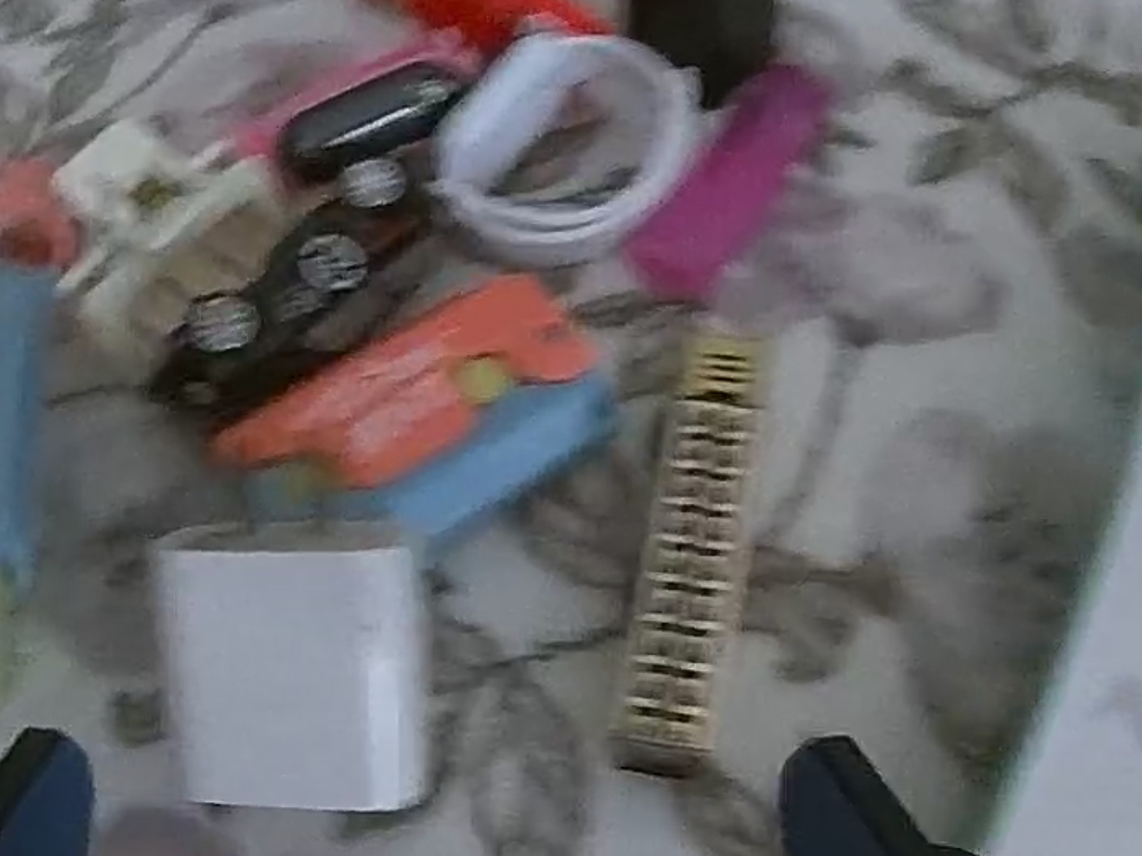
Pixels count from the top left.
> To keep the black toy car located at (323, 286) in the shot while discarding one half, right or left, which half goes?
right
> If a loop walks image rows from top to bottom, which of the white charger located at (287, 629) or the black toy car does it hit first?
the black toy car
> Which of the white charger or the black toy car has the larger y coordinate if y increases upward in the image?
the black toy car
